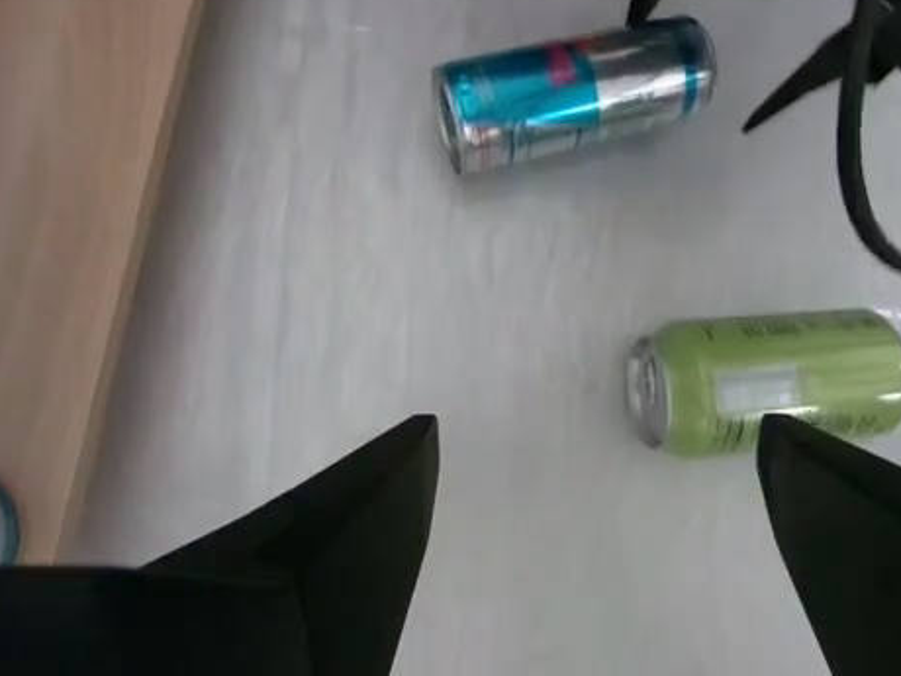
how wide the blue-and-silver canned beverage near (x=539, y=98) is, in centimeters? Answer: 4.5cm
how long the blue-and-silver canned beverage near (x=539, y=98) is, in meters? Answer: 0.132m
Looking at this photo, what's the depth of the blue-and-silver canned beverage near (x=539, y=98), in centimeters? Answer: 28.2cm
